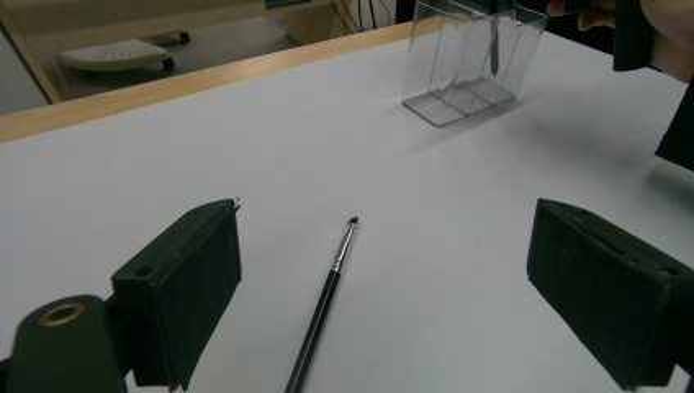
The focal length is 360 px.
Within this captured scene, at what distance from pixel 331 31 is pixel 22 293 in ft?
5.578

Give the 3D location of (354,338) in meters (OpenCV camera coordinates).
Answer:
(0.004, 0.078, 0.194)

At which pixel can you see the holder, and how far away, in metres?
[467,74], 0.317 metres

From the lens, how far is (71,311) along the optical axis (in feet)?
0.204

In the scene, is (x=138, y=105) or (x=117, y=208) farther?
(x=138, y=105)

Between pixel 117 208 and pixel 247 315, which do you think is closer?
pixel 247 315

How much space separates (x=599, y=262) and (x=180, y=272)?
85 mm

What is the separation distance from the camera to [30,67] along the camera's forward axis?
1080mm

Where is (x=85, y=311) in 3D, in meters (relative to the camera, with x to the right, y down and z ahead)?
(-0.046, 0.020, 0.061)

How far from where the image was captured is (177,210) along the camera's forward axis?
0.844 feet

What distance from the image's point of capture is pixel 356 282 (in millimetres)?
219

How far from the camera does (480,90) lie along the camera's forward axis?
1.135 feet

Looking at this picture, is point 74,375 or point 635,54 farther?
point 635,54

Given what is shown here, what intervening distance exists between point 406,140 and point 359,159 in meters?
0.054

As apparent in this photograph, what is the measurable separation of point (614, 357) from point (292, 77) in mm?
400

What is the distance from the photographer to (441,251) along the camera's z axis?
9.39 inches

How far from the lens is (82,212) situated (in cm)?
25.3

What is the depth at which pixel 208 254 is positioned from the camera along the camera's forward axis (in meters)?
0.079
